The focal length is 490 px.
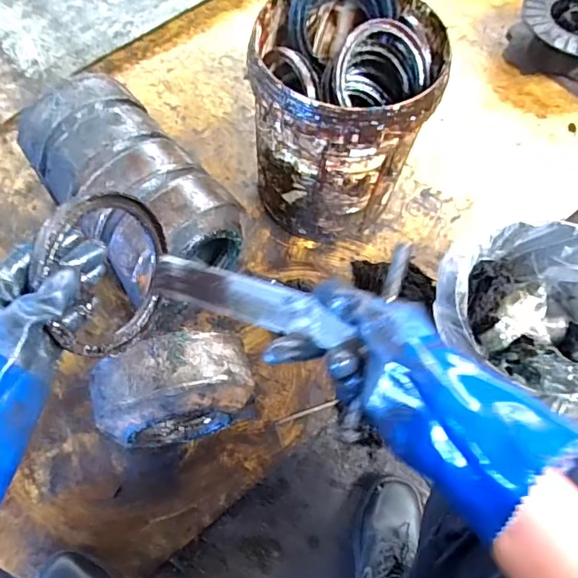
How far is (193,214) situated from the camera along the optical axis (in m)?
0.742

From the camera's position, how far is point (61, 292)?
0.392 meters

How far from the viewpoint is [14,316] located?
363 millimetres

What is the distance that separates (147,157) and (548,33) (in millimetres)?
970

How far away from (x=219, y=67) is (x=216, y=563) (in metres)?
1.081

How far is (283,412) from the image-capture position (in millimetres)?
849

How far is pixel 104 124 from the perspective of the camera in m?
0.812

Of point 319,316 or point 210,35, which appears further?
point 210,35

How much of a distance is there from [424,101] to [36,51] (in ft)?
3.230

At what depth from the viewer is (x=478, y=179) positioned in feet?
3.670

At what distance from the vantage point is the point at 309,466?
2.666 feet

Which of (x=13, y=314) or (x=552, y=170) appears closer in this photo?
(x=13, y=314)

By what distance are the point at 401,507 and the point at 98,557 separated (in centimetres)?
48.0

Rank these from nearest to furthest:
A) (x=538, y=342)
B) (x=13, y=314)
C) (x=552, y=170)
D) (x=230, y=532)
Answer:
1. (x=13, y=314)
2. (x=230, y=532)
3. (x=538, y=342)
4. (x=552, y=170)

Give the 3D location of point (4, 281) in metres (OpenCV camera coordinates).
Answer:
(-0.237, -0.006, 0.394)

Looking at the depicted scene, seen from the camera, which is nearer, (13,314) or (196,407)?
(13,314)

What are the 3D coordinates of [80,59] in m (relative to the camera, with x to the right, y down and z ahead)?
(-0.504, -0.547, 1.197)

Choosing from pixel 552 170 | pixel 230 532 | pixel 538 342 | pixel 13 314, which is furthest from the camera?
pixel 552 170

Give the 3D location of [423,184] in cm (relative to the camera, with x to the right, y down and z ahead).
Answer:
(28.9, -22.1, 110.0)

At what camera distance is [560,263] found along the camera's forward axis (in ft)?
2.776

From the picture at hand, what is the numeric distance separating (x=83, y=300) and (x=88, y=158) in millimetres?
410

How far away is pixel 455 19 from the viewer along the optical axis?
1.355 m

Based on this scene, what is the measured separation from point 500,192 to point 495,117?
20.8 cm
